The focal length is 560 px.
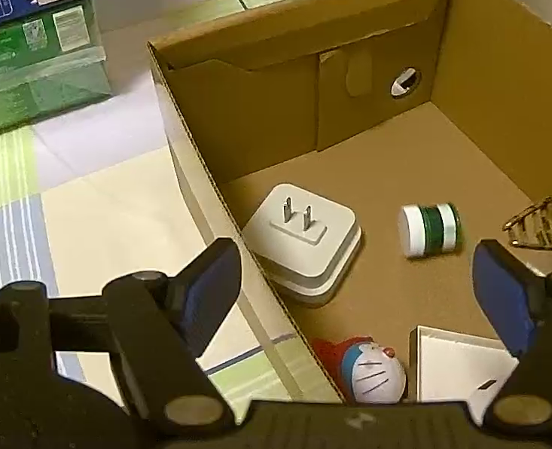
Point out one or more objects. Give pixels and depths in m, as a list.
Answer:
- green-banded little jar [430, 228]: 0.331 m
- glossy white plug adapter [303, 242]: 0.322 m
- open cardboard box [532, 42]: 0.298 m

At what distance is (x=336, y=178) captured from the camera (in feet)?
1.269

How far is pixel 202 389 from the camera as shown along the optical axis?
0.235ft

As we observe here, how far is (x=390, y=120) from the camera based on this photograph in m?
0.417

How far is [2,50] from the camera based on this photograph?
1.197ft

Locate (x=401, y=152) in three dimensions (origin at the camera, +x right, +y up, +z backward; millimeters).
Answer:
(91, 52, -399)

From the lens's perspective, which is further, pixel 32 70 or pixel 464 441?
pixel 32 70

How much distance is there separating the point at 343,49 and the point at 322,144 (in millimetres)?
81

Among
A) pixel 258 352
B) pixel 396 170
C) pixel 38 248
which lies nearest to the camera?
pixel 258 352

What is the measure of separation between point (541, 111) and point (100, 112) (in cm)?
33.0

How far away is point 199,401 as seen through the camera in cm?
6.9

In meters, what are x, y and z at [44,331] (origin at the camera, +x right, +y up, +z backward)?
(-0.038, -0.019, -0.086)

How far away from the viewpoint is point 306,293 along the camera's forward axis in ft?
1.039

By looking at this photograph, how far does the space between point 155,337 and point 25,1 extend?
347 mm

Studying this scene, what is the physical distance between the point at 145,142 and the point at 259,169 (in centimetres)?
9.2

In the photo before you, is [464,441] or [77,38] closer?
[464,441]

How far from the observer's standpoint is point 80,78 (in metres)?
0.413

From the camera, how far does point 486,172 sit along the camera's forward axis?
38.4 cm
